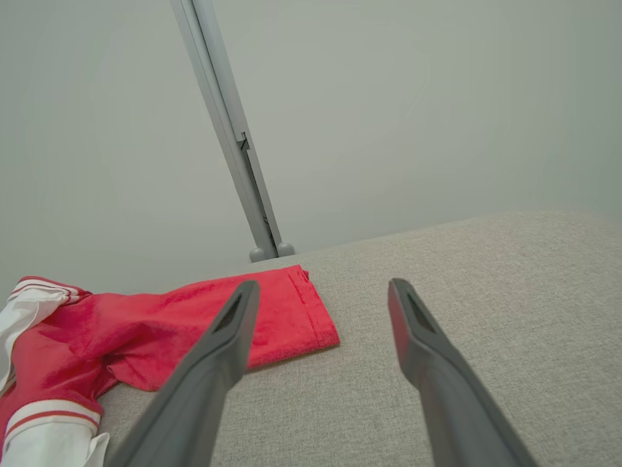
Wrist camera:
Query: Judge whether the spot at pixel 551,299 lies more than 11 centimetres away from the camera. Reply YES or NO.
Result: YES.
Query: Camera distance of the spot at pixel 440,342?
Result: 7.7 centimetres.
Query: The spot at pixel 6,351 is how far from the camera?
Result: 27.4 centimetres.
